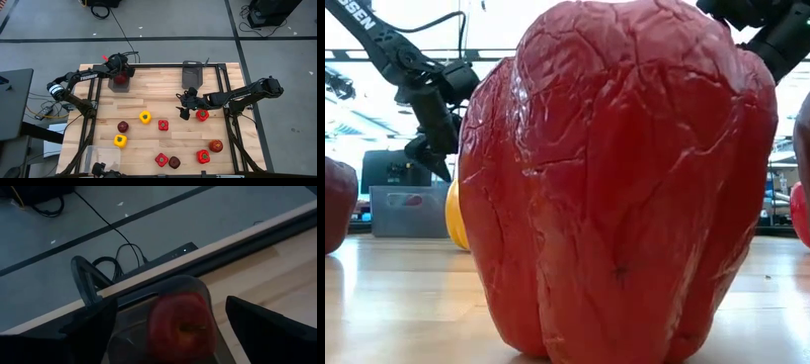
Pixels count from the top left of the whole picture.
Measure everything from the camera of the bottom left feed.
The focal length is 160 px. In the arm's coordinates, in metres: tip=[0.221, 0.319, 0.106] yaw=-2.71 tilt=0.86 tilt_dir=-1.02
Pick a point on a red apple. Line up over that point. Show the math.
Red apple: pixel (182, 327)
Spot straight below the gripper: (175, 311)
Gap right in the image: about 0.005 m
Gap up in the image: about -0.011 m
Image right, in the arm's axes = (cos(yaw), sin(yaw)) = (cos(-2.71), sin(-2.71)) = (-0.908, -0.418)
Image up, in the arm's axes = (-sin(yaw), cos(yaw)) = (0.418, -0.908)
Move = gap right * image right + gap up * image up = 0.005 * (-0.908, -0.418) + (-0.011) * (0.418, -0.908) = (-0.009, 0.008) m
New position = tip + move = (0.221, 0.319) + (-0.009, 0.008) = (0.212, 0.327) m
Length of the move = sqrt((-0.009)^2 + 0.008^2) = 0.012 m
Already lined up (within 0.02 m)? 0.012 < 0.02, so yes
